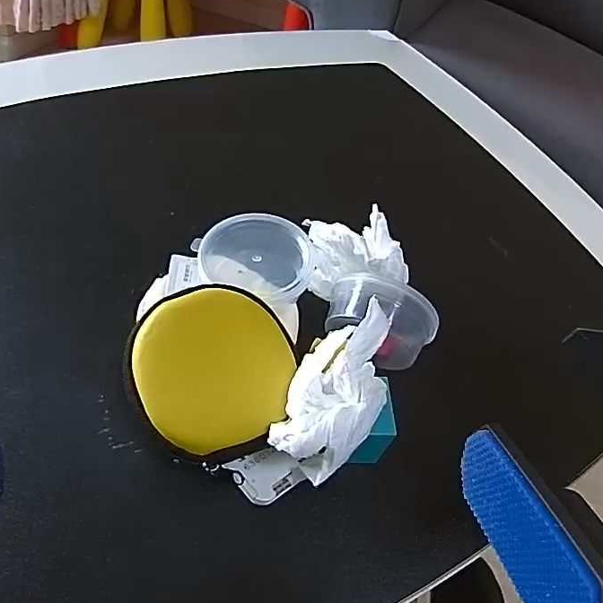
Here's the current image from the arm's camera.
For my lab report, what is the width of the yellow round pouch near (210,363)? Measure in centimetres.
7.2
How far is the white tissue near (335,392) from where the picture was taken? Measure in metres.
0.212
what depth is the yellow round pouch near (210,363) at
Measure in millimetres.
227
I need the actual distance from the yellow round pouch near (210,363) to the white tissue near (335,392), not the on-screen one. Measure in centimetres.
5.3
